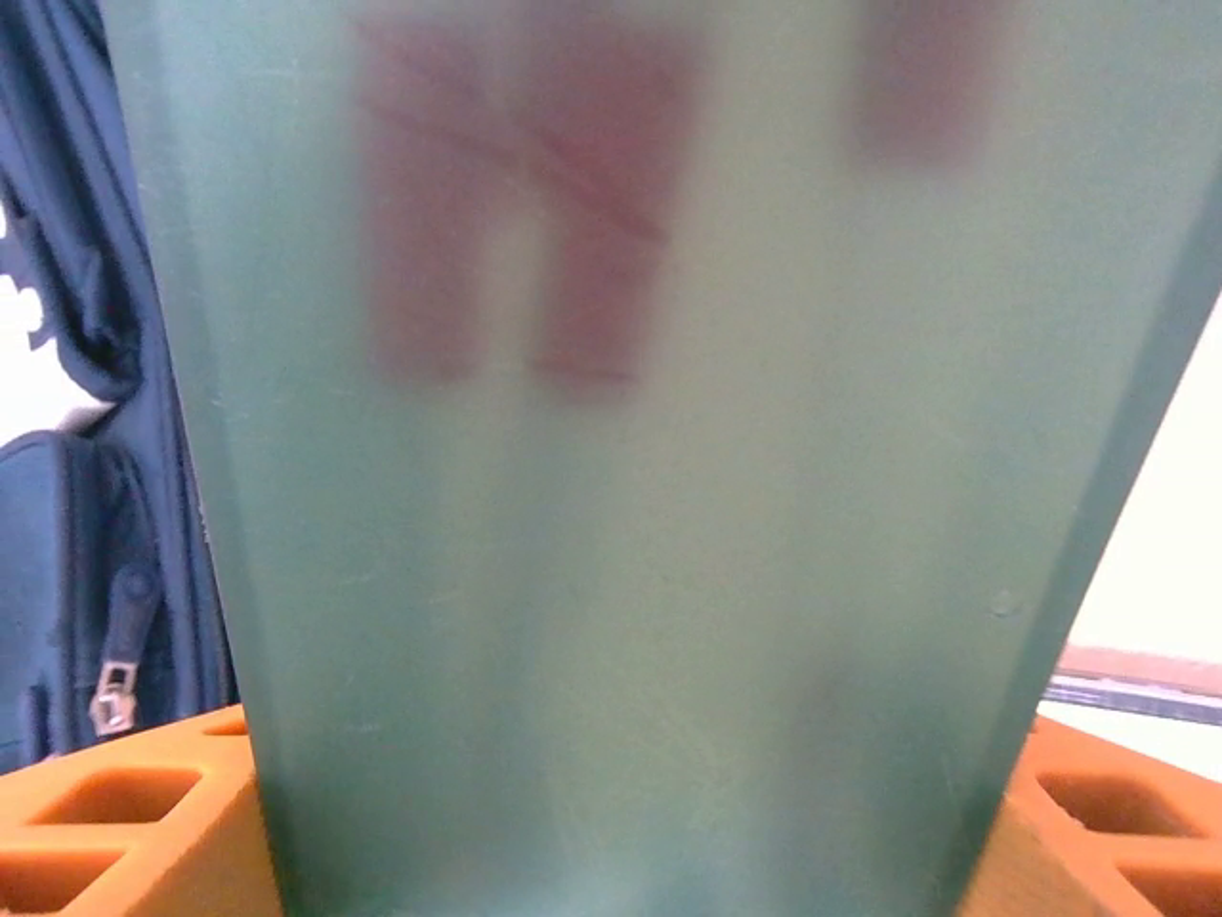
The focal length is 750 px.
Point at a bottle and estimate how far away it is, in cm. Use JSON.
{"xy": [650, 478], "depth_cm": 5.3}
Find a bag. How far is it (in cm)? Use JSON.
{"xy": [77, 554], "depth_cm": 23.8}
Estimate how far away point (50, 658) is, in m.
0.240
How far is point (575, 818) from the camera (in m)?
0.063
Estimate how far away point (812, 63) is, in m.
0.043
